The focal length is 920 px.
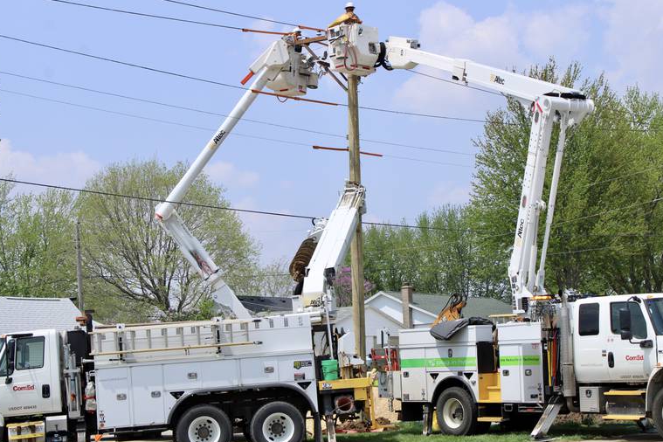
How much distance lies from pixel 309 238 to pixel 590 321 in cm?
610

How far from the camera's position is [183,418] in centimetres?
1698

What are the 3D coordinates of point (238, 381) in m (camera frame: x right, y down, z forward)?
(-1.72, 2.99, 17.11)

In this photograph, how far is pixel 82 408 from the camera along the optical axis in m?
17.4

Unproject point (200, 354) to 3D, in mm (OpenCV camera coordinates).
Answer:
(-2458, 2499, 17240)

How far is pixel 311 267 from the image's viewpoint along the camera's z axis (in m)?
18.8

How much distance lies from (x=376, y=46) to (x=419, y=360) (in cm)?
710

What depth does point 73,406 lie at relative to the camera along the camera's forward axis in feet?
56.9

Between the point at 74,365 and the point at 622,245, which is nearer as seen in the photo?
the point at 74,365

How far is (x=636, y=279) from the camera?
46.4 metres

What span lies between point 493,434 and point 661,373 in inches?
170

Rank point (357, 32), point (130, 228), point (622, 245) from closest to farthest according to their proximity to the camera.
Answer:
point (357, 32), point (622, 245), point (130, 228)

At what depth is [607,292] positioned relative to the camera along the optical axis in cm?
4866

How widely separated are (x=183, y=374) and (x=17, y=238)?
4584 centimetres

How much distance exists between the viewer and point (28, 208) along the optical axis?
200 ft

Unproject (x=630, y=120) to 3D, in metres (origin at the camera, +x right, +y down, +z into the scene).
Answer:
(14.19, -4.75, 43.50)

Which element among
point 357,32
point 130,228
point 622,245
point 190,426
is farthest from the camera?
point 130,228

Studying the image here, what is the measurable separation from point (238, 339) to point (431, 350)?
4.93m

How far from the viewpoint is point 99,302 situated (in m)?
50.2

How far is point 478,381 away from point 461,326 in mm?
1187

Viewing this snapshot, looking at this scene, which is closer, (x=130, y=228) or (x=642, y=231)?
(x=642, y=231)

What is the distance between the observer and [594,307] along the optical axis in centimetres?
1774
